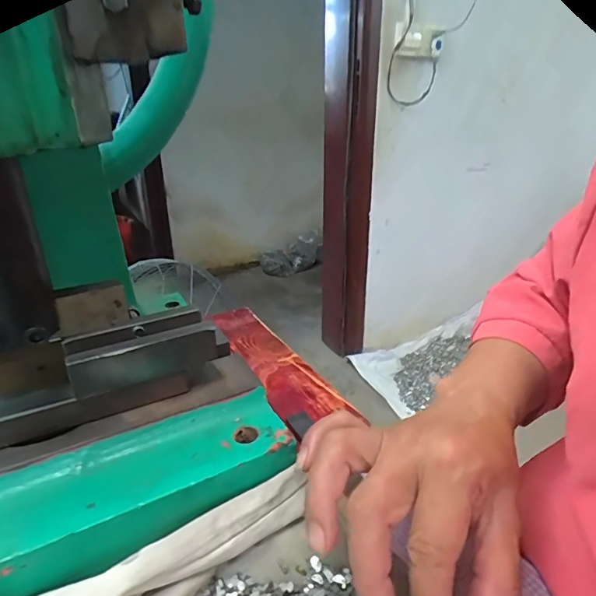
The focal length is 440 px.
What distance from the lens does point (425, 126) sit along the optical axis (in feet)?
5.094

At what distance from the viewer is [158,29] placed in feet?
0.801

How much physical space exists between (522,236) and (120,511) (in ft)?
7.349

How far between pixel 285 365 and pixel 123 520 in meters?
0.239

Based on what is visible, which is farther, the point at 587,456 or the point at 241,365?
the point at 241,365

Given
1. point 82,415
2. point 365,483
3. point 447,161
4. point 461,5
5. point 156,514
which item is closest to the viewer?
point 365,483

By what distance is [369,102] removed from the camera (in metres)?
1.391

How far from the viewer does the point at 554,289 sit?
1.077 ft

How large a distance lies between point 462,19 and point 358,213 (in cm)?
67.6

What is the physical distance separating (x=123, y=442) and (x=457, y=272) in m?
1.951

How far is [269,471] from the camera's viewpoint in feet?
0.850

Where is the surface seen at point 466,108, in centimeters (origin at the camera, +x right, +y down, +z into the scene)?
(62.5, -70.3, 162.2)

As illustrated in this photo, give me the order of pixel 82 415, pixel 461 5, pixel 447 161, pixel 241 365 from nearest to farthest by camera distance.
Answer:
pixel 82 415 → pixel 241 365 → pixel 461 5 → pixel 447 161

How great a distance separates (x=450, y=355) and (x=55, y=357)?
1.821 m

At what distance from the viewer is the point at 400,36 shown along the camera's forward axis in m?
1.343

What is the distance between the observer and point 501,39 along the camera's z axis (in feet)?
4.955

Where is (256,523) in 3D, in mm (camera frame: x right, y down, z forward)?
(-22, 121, 235)

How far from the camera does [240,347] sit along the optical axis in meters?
0.476

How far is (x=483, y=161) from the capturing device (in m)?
1.805

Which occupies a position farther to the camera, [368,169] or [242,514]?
[368,169]

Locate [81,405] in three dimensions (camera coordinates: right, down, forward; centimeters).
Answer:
(-12.5, 6.2, 25.2)

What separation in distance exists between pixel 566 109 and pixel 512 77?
38.5cm

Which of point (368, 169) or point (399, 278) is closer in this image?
point (368, 169)
